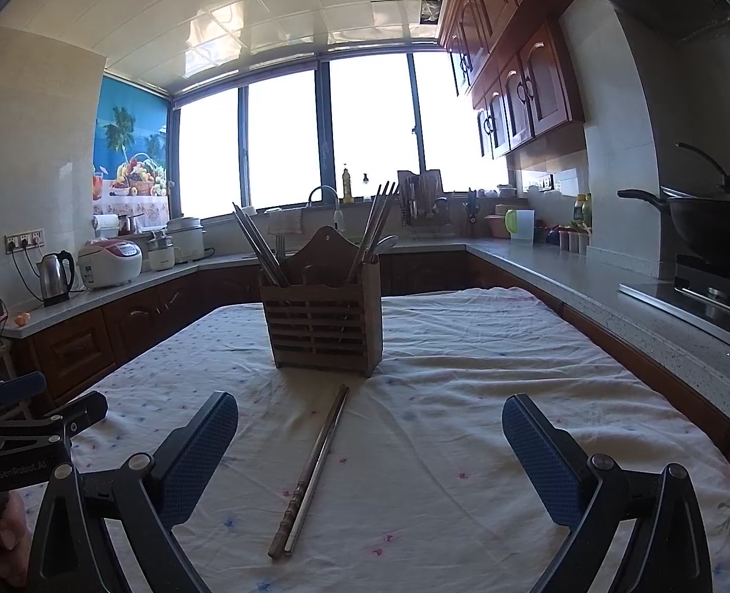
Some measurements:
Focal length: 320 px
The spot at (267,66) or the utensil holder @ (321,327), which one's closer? the utensil holder @ (321,327)
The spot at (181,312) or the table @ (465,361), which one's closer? the table @ (465,361)
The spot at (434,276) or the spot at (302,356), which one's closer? the spot at (302,356)
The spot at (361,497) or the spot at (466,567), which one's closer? the spot at (466,567)
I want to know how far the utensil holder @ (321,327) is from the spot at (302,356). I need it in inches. 2.1 in
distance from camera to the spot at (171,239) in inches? 69.6 in
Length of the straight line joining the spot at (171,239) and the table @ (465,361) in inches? 78.9 in
